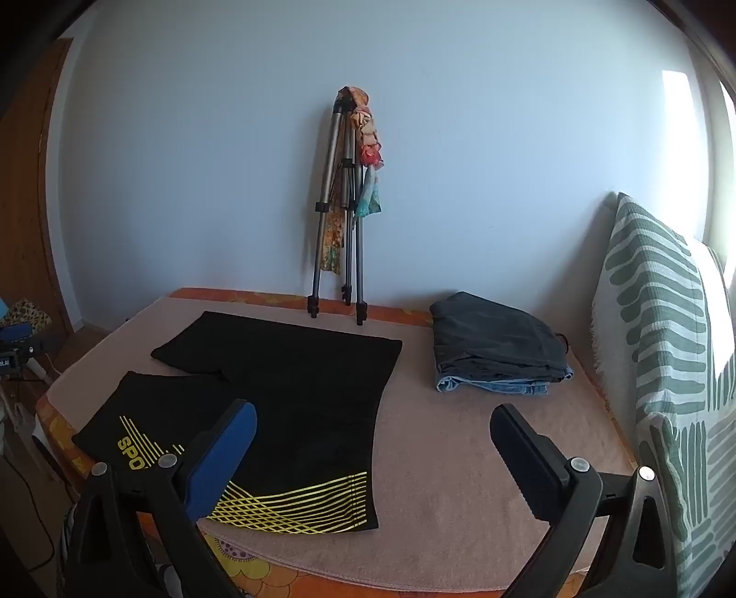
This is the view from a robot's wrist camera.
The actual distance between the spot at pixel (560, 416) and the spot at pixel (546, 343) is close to fourteen centimetres.
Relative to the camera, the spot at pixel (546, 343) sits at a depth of forty-four centimetres.
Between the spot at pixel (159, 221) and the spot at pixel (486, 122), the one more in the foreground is the spot at pixel (486, 122).
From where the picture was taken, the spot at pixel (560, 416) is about forty centimetres away.
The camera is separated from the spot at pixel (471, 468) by thirty-two centimetres.
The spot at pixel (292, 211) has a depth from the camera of sixty-four centimetres.
